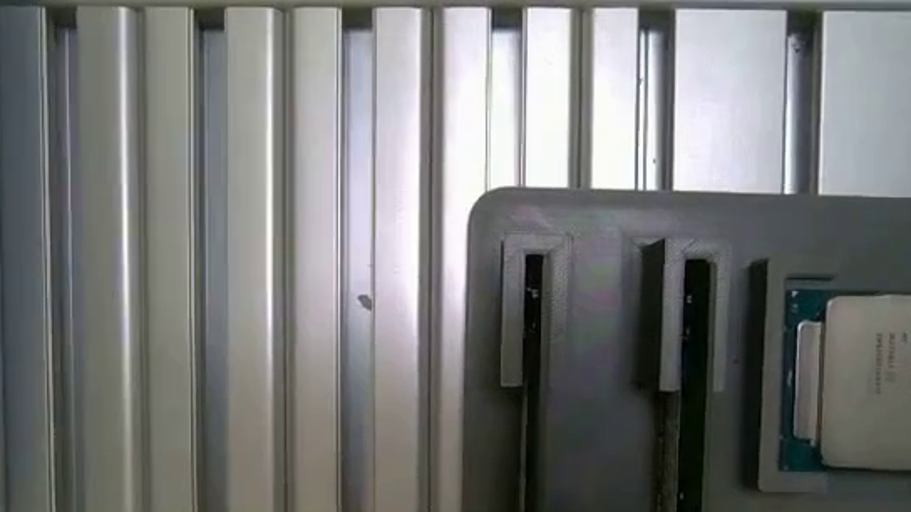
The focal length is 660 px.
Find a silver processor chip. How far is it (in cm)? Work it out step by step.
Position in the image: (901, 352)
Edge pixels: (895, 468), (903, 294)
Size in the image = √((903 − 895)² + (468 − 294)²) = 174 px
Real size ≈ 4.2 cm
Distance from the camera = focal length × real size ÷ size in the image = 660 × 4.2 ÷ 174 = 15.9 cm
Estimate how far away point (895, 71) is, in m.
0.18
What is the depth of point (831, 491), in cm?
17.2
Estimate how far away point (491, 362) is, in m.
0.17
